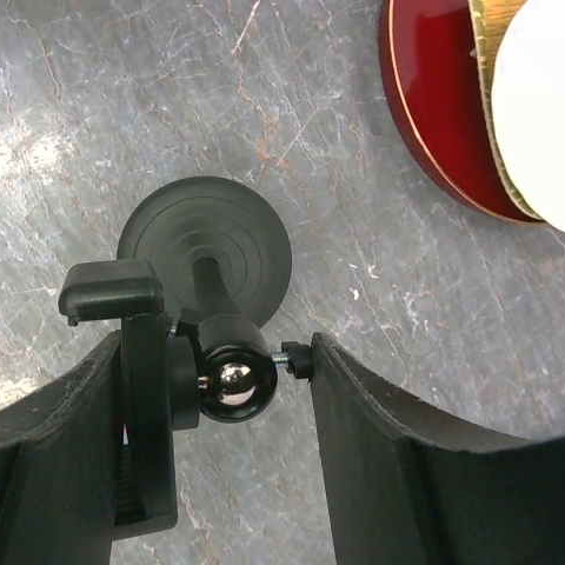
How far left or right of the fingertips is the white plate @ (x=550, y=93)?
right: 27.4 centimeters

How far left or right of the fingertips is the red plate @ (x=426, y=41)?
right: 17.2 centimeters

